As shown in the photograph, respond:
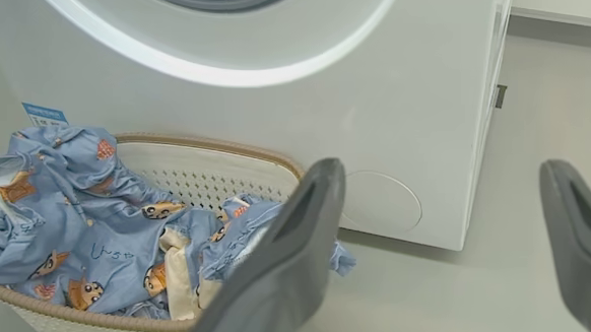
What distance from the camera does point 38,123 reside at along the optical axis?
2.413 ft

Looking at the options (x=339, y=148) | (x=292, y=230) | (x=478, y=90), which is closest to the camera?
(x=292, y=230)

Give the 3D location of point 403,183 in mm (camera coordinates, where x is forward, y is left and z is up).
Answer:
(548, -118, -16)

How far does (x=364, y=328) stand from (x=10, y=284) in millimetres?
343

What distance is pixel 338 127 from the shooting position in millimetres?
531

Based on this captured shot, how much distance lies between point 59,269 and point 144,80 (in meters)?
0.21

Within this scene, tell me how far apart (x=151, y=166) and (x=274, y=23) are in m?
0.25

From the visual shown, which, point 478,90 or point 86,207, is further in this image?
point 86,207

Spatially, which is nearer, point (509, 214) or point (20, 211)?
point (20, 211)

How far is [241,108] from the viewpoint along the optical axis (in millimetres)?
569

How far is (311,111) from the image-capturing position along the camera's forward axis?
0.53 meters

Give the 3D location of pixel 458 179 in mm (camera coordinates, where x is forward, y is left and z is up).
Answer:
(514, -171, -11)

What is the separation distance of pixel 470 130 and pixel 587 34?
842 mm

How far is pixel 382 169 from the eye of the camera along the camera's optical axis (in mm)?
546

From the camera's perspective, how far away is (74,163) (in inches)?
23.70

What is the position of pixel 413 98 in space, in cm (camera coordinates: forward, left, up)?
(47.2, -11.2, 6.8)

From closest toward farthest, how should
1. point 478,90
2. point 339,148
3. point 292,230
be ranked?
point 292,230, point 478,90, point 339,148

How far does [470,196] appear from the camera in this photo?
0.56 metres

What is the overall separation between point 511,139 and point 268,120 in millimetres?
455

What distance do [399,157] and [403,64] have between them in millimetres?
113

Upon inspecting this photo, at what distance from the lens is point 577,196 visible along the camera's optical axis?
0.09 m

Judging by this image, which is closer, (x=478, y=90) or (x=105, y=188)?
(x=478, y=90)

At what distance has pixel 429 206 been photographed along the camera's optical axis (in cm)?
55.7
